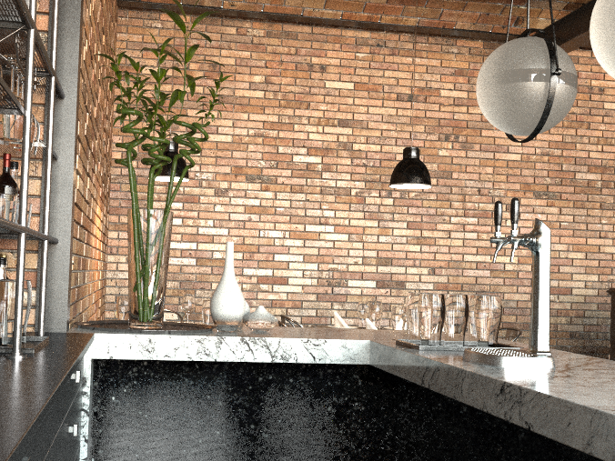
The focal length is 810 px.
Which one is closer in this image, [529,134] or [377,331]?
[529,134]

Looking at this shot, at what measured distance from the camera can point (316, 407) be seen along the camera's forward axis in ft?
11.5

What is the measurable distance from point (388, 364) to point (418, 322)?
0.20 metres

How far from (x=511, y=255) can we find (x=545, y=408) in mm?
736

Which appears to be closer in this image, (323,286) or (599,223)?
(323,286)

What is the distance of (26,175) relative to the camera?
2210 millimetres

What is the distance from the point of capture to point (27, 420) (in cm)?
131

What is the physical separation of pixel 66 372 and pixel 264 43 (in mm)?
6043

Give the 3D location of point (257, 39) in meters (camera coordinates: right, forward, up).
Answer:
(-0.47, 7.58, 1.78)

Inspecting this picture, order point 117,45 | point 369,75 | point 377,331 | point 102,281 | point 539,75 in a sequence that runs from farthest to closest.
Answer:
point 369,75
point 117,45
point 102,281
point 377,331
point 539,75

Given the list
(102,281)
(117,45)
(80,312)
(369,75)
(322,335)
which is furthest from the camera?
(369,75)

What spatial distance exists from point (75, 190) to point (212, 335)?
87 cm

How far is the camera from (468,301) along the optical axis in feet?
10.4

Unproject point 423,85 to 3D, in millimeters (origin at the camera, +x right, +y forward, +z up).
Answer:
(1115, 7895, 1394)

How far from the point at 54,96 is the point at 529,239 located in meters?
1.67

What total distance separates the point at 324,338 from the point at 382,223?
449 centimetres

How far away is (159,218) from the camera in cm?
347

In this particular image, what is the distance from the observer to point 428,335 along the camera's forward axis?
3056 mm

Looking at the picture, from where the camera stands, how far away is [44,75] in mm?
2781

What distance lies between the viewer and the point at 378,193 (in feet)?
25.5

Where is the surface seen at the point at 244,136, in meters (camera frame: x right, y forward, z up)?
(-0.59, 7.52, 0.87)

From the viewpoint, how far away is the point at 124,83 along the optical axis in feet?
24.0

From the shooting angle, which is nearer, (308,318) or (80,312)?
(80,312)
